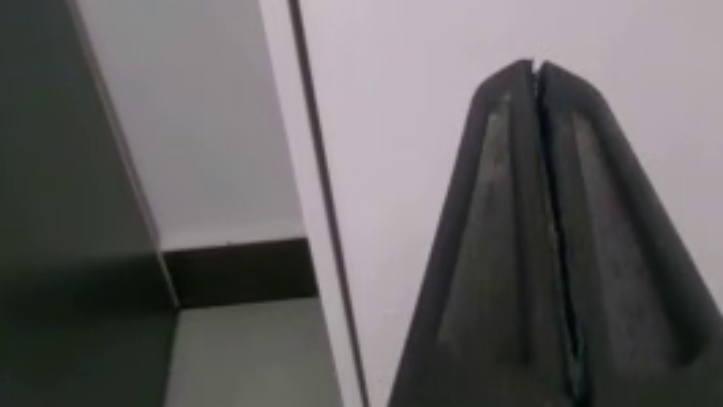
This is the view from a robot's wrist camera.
- farther from camera: the spot at pixel (710, 45) or the spot at pixel (271, 397)?
A: the spot at pixel (271, 397)
B: the spot at pixel (710, 45)
- A: the spot at pixel (271, 397)
- Any idea how far the spot at pixel (159, 198) is from the spot at pixel (1, 206)?
A: 42cm
B: 24cm
C: 13cm
D: 75cm
- B: 24cm
- the depth at the spot at pixel (1, 206)?
A: 49cm
B: 24cm
- A: 49cm
- Looking at this photo, is the spot at pixel (680, 47) farther from the camera than the spot at pixel (159, 198)?
A: Yes
B: No
- B: No
- Distance of the spot at pixel (271, 397) relative to the spot at pixel (287, 1)?
A: 49cm
B: 104cm
C: 222cm
- A: 49cm
- How far away from the viewer does the spot at pixel (377, 17) sit?
A: 8cm
B: 16cm
C: 58cm
D: 30cm
- D: 30cm
